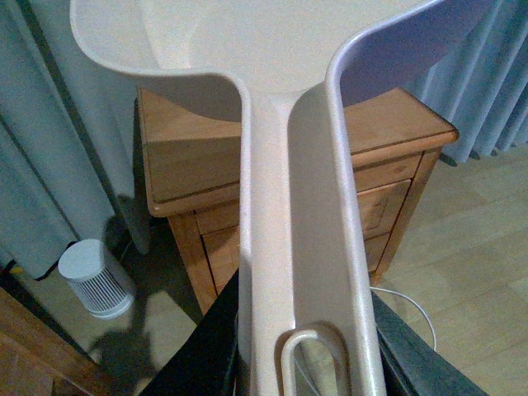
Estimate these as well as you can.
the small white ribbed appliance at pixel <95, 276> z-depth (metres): 0.737
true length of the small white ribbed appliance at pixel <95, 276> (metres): 0.213
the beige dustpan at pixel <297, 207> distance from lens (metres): 0.098
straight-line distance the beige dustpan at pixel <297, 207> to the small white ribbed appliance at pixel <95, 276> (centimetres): 76.7
